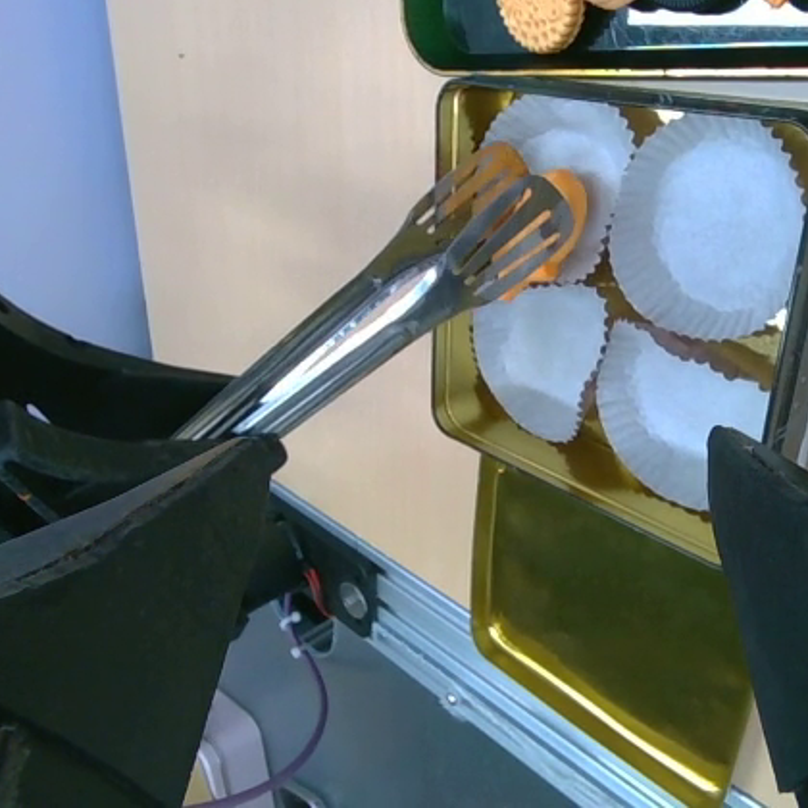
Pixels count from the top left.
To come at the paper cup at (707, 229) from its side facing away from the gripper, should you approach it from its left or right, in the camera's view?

right

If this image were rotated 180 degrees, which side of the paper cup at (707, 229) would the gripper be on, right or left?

right

